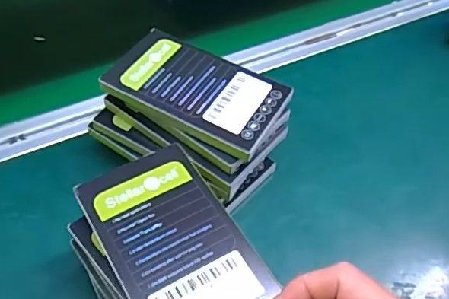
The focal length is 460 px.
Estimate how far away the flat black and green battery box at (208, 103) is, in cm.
36.3
